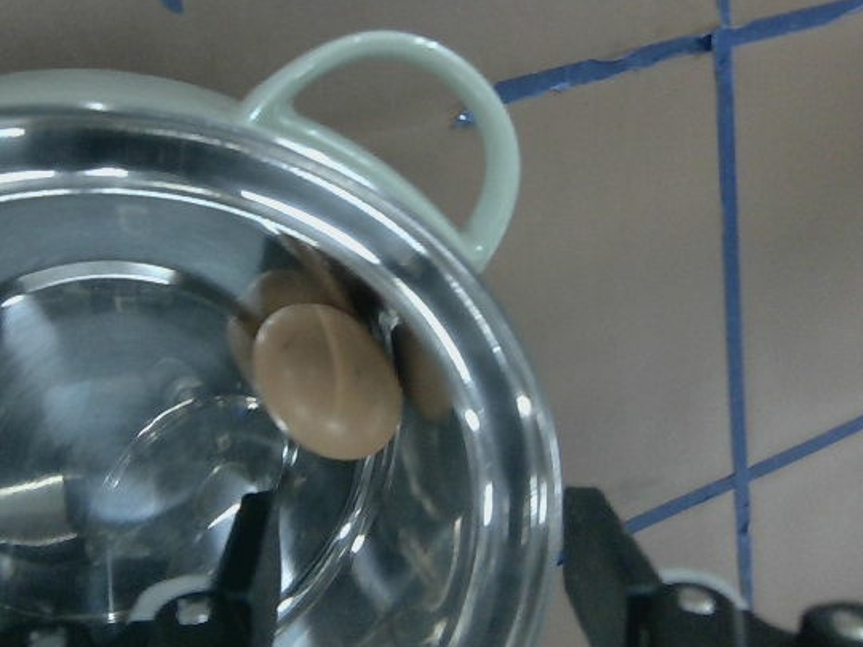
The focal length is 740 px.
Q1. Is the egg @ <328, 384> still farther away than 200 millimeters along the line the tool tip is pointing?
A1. no

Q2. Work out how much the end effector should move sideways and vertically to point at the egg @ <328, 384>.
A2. 24 millimeters left; 10 millimeters up

